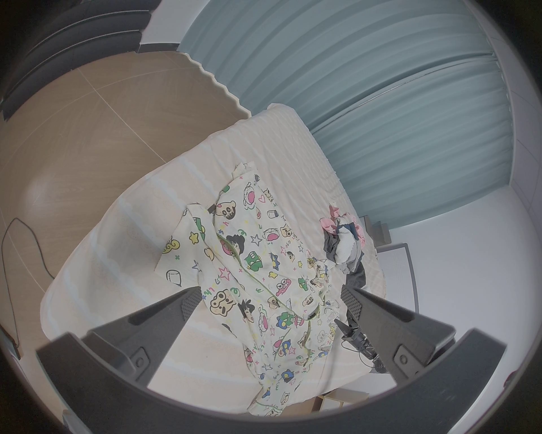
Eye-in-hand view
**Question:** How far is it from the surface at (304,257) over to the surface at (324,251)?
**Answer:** approximately 179 millimeters

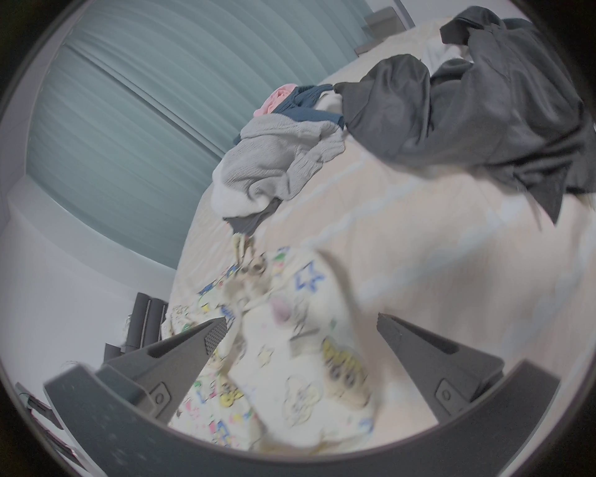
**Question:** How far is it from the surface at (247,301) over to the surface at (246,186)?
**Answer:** approximately 164 millimeters

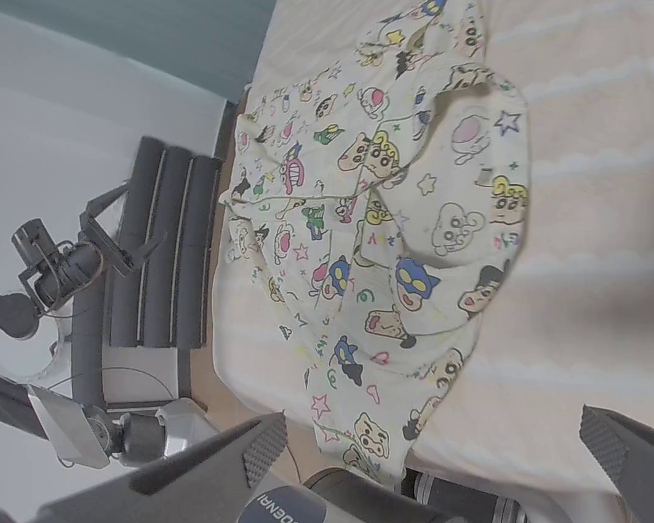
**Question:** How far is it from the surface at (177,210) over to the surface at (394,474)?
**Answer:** approximately 2021 millimeters

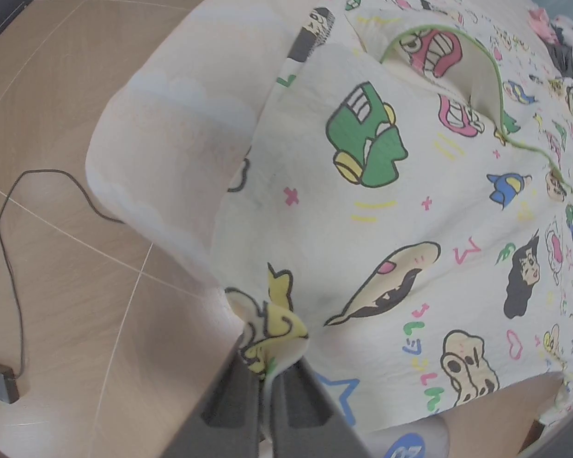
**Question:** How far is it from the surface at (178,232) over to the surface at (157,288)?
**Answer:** approximately 433 millimeters

